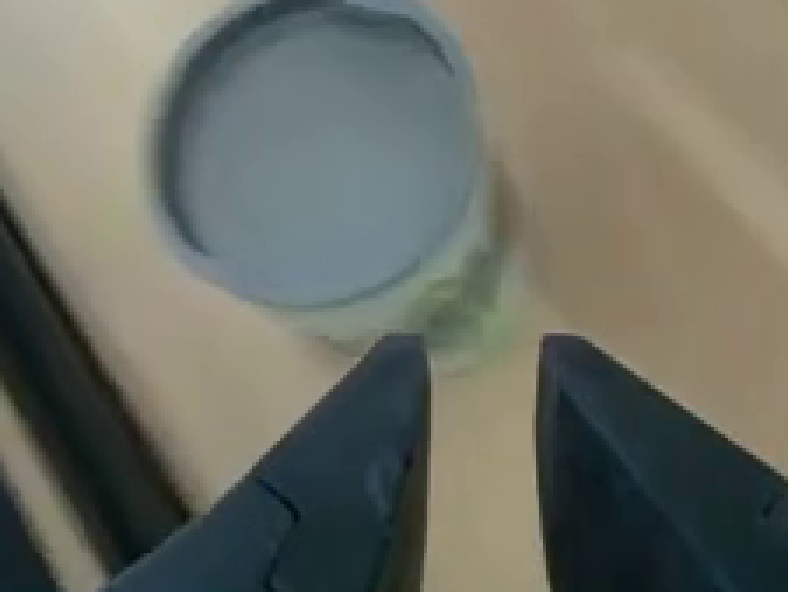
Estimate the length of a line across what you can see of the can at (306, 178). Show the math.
Actual span ≈ 6.3 cm
Opposite edges: (157, 199), (487, 154)
Span in the image = √((487 - 157)² + (199 - 154)²) = 333 px
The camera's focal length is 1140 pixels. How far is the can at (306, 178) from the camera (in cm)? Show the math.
Distance from the camera = focal length · actual span / span in the image = 1140 · 6.3 / 333 = 21.6 cm
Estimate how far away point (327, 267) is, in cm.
20.5
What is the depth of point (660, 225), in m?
0.271
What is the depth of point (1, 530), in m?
0.682
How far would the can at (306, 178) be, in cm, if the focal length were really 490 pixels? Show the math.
Distance from the camera = focal length · actual span / span in the image = 490 · 6.3 / 333 = 9.3 cm
